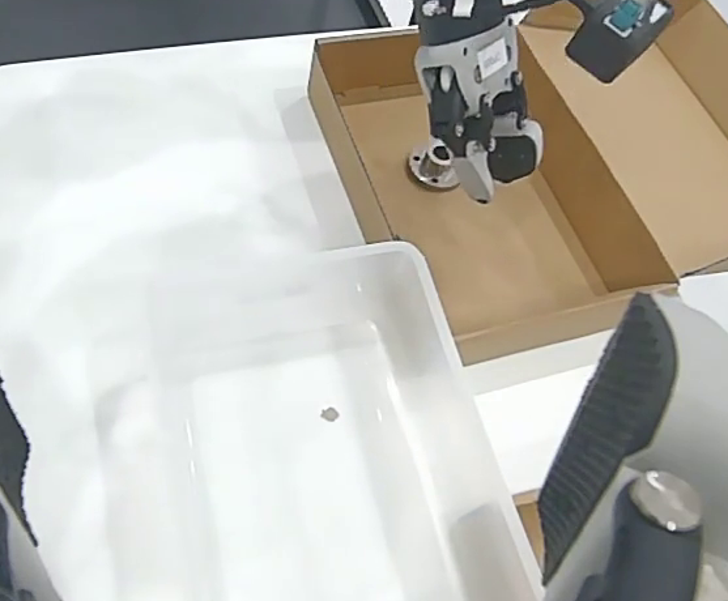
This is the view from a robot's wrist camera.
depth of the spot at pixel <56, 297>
18.3 inches
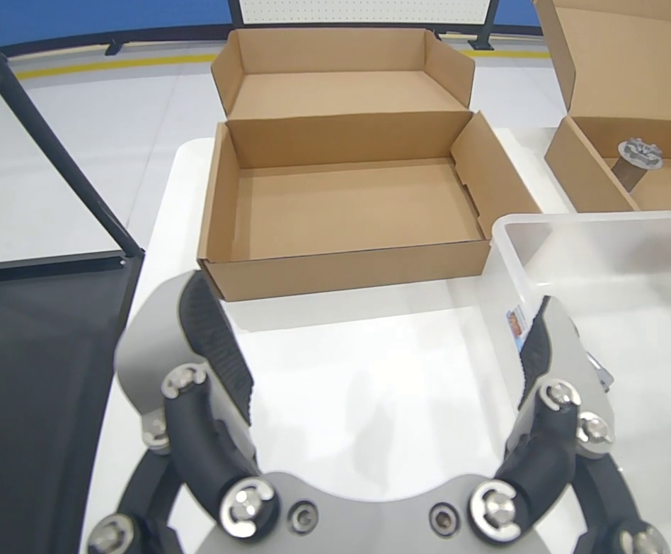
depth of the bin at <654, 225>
11.7 inches
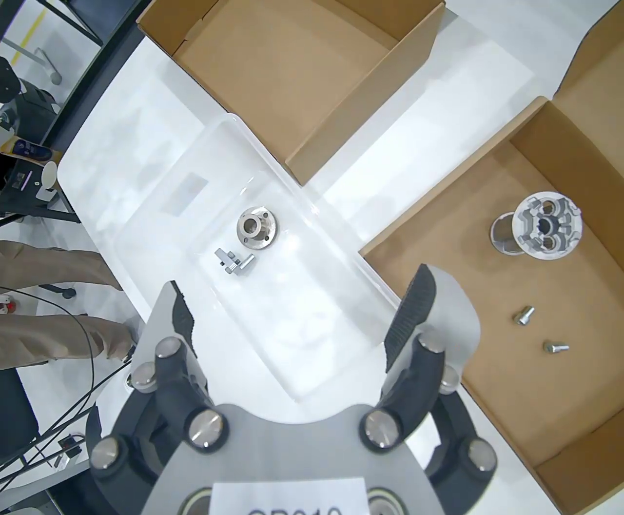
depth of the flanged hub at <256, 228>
11.5 inches
